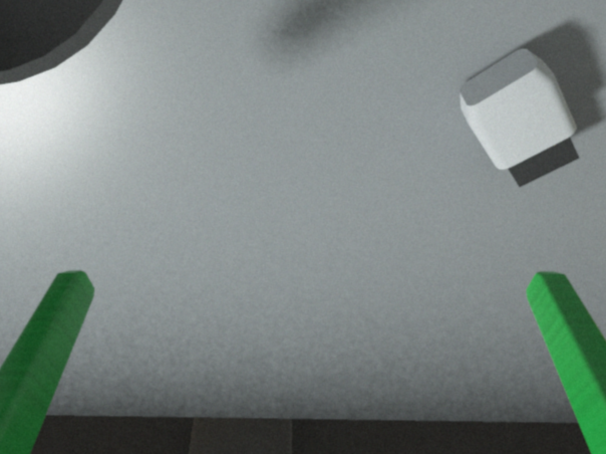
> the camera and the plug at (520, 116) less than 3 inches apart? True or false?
False.
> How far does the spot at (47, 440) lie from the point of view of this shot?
About 15 inches.
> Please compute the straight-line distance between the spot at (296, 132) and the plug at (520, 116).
About 3 inches.
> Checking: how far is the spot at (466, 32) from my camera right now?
About 5 inches.
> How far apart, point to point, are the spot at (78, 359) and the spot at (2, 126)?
About 6 inches.
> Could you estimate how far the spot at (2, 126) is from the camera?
About 6 inches.
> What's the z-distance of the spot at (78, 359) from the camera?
About 10 inches.
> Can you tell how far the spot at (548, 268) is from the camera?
About 8 inches.
